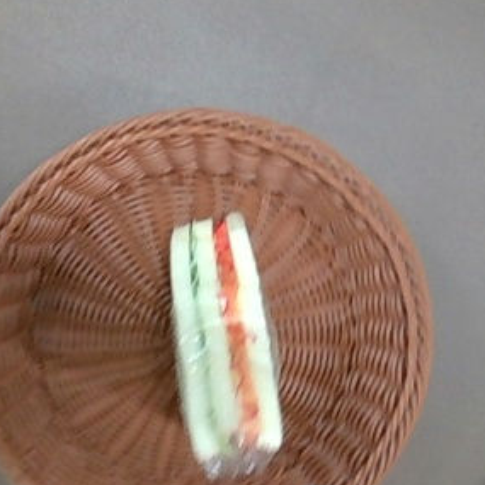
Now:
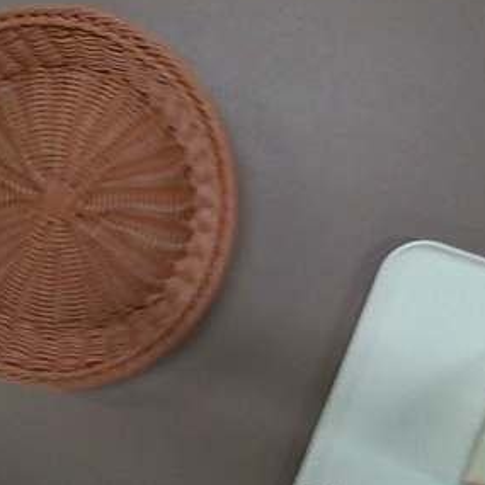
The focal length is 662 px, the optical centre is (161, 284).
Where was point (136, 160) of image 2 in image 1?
[293, 304]
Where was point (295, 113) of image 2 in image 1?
[479, 276]
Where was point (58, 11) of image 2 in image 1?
[261, 126]
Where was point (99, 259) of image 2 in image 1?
hidden
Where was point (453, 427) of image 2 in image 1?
out of view
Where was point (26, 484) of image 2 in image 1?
out of view
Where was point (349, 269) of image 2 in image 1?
out of view
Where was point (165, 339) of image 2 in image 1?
out of view
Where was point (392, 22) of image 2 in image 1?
out of view
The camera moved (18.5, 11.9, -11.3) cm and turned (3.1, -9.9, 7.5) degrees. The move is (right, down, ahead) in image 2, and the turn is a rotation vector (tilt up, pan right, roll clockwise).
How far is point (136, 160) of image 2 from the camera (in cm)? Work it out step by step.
Same point in image 1: (293, 304)
Lens distortion: small
Without the rotation = (293, 304) rotated by (-3.1, 9.9, -7.5) degrees = (422, 316)
Disparity in x = 422 - 136 = 286 px
Pixels from centre = 422 - 161 = 261 px
Depth = (focal length · move right - pixels from centre · move ahead) / disparity = (662 · 18.5 - 261 · (-11.3)) / 286 = (12247 - (-2949.3)) / 286 = 15196.3 / 286 = 53.1 cm
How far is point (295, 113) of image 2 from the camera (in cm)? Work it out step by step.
Same point in image 1: (479, 276)
Lens distortion: small
Without the rotation = (479, 276) rotated by (-3.1, 9.9, -7.5) degrees = (632, 259)
Disparity in x = 632 - 295 = 337 px
Pixels from centre = 632 - 161 = 471 px
Depth = (focal length · move right - pixels from centre · move ahead) / disparity = (662 · 18.5 - 471 · (-11.3)) / 337 = (12247 - (-5322.3)) / 337 = 17569.3 / 337 = 52.1 cm
